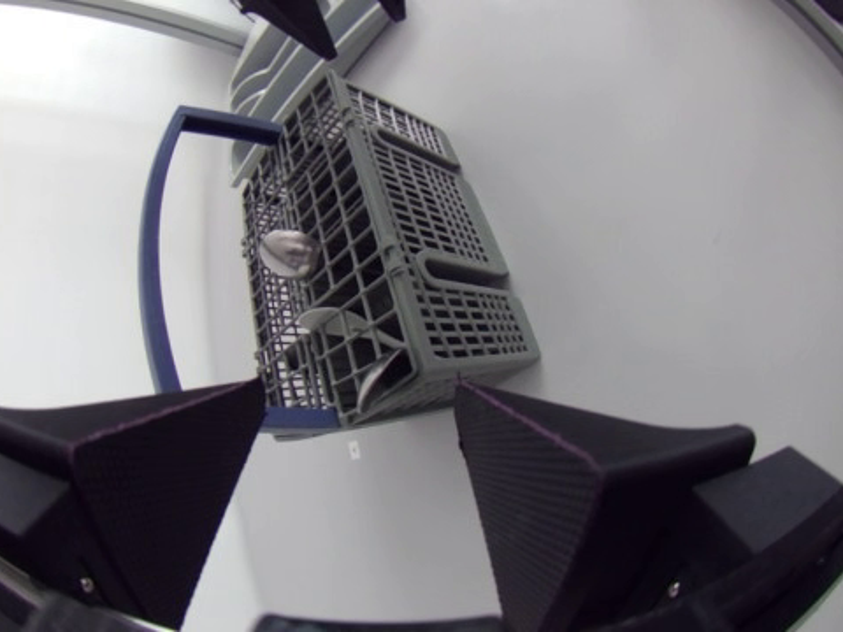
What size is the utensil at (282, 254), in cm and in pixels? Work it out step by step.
Physical size ≈ 3.4 cm
Edge pixels: (259, 254), (318, 254)
Size in pixels = 318 − 259 = 59 px
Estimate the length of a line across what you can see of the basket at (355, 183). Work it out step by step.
Physical size ≈ 17.5 cm
Edge pixels: (252, 292), (476, 204)
Size in pixels = √((476 − 252)² + (292 − 204)²) = 241 px
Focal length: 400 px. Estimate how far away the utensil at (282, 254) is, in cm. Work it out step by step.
Distance = focal length × physical size ÷ size in pixels = 400 × 3.4 ÷ 59 = 23.1 cm
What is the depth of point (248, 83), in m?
0.610
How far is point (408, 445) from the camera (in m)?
0.320
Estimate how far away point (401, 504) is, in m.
0.318
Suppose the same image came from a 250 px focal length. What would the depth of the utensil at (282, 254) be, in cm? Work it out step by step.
Distance = focal length × physical size ÷ size in pixels = 250 × 3.4 ÷ 59 = 14.4 cm
